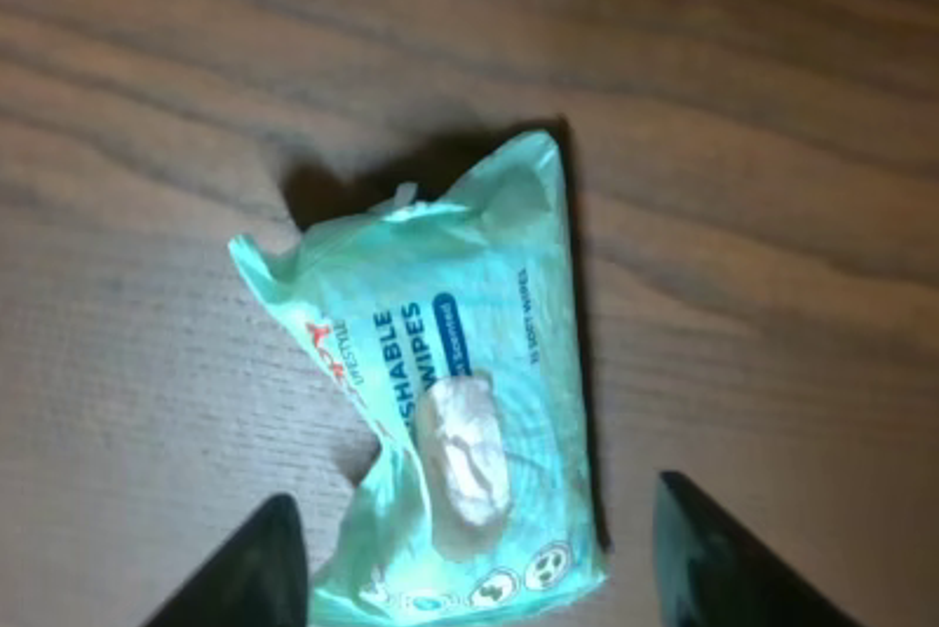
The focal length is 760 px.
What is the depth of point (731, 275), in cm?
18.3
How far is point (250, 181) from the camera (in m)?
0.184
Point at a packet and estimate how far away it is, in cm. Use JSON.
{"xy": [421, 287], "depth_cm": 15.5}
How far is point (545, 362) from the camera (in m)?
0.167
